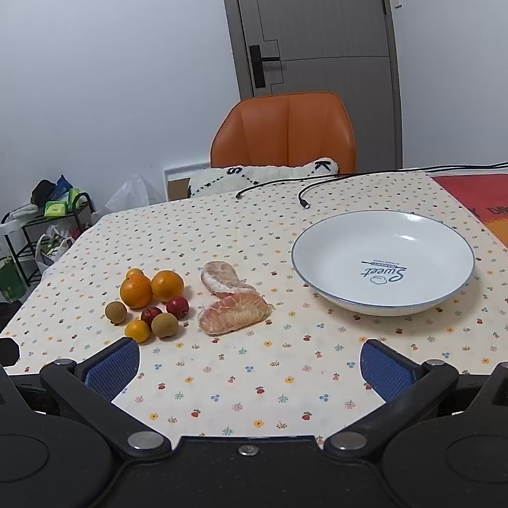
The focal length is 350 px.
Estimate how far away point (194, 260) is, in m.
0.48
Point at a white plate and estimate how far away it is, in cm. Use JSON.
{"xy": [371, 262], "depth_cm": 39.7}
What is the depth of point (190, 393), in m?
0.28
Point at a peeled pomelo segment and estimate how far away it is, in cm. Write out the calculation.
Location: (239, 310)
Edge pixels: (199, 324), (265, 301)
Apparent span = sqrt((265 - 199)^2 + (324 - 301)^2) = 70 px
Real span: about 7.1 cm
Distance from the camera = focal length * real span / apparent span = 350 * 7.1 / 70 = 35.5 cm
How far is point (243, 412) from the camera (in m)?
0.26
